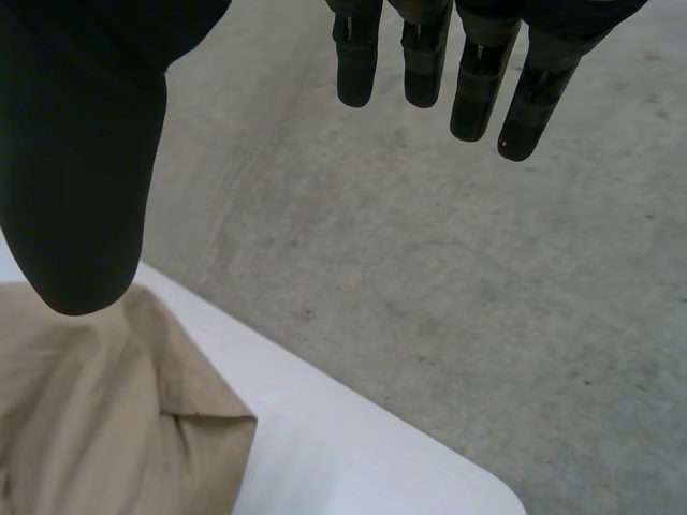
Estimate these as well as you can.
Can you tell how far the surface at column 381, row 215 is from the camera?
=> It's roughly 678 millimetres from the lens.
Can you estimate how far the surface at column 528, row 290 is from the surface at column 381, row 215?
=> The distance is about 255 millimetres.
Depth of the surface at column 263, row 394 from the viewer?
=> The camera is 574 millimetres from the surface at column 263, row 394.
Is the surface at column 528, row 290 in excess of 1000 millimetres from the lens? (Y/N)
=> N
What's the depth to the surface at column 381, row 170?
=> Depth: 670 millimetres.
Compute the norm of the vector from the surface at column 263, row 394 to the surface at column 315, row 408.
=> About 81 millimetres apart.
